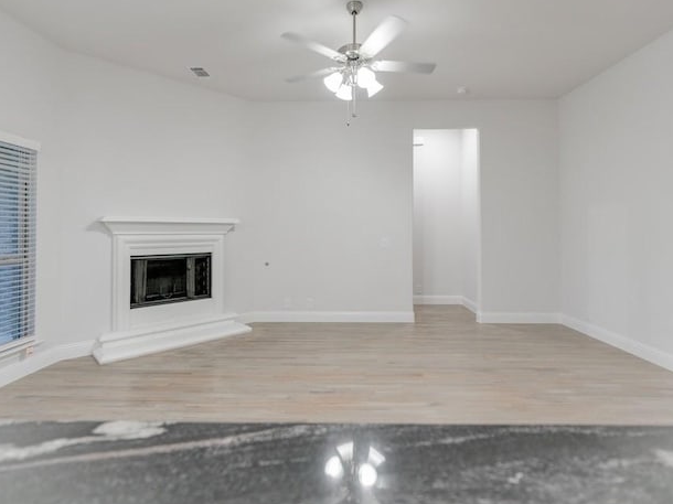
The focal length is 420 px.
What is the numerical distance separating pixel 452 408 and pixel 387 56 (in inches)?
132

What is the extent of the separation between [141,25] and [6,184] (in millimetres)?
1733

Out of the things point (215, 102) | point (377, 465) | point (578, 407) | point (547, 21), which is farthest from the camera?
point (215, 102)

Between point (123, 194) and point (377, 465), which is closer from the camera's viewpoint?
point (377, 465)

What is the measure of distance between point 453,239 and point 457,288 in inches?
33.0

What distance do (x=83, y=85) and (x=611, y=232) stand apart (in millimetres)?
5675

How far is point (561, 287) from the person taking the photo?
546cm

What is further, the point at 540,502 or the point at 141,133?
the point at 141,133

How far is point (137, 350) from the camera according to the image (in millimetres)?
4169

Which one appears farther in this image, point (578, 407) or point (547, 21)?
point (547, 21)

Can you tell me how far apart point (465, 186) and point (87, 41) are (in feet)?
17.9

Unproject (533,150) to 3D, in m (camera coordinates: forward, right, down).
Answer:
(5.51, 2.61, -1.34)

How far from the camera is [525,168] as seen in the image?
552 centimetres

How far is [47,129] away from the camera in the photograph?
3907 mm

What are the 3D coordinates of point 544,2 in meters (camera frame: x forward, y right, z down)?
(3.20, 1.60, -1.92)

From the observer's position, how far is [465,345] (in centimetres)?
444

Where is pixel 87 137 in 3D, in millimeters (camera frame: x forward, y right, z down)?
(4228, -2492, -1150)

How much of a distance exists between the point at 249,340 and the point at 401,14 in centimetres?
352

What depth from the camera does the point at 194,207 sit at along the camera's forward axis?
16.5 feet

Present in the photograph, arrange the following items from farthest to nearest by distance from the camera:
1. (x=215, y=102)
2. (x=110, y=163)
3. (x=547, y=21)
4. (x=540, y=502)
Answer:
(x=215, y=102) > (x=110, y=163) > (x=547, y=21) > (x=540, y=502)

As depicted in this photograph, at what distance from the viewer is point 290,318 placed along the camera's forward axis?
566 cm

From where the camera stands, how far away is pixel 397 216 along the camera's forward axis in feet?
18.5

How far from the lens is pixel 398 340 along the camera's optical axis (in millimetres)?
4676
